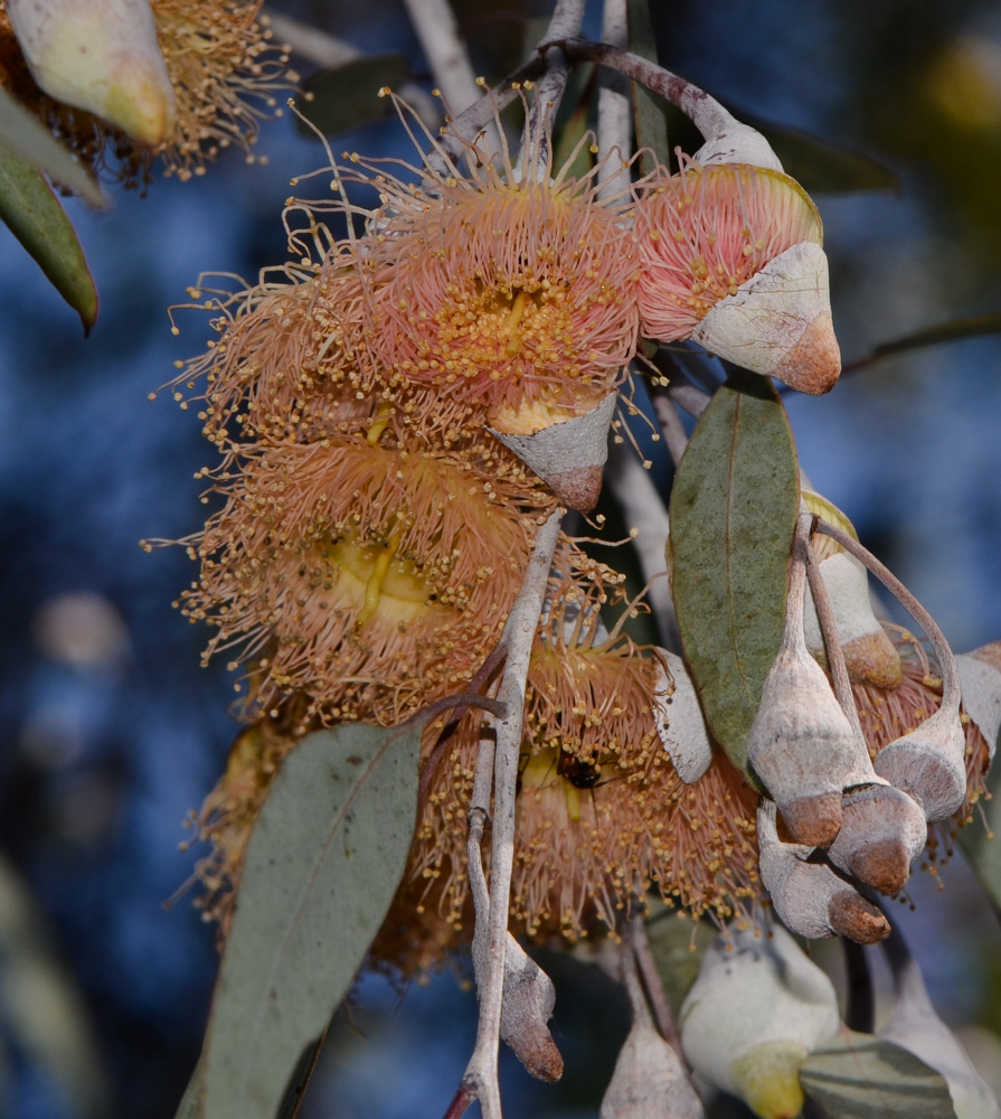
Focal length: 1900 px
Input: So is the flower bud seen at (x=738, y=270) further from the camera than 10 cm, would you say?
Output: yes
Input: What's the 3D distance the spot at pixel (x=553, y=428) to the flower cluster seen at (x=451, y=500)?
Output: ~3.0 cm
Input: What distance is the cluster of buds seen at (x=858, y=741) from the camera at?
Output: ~22.4 cm
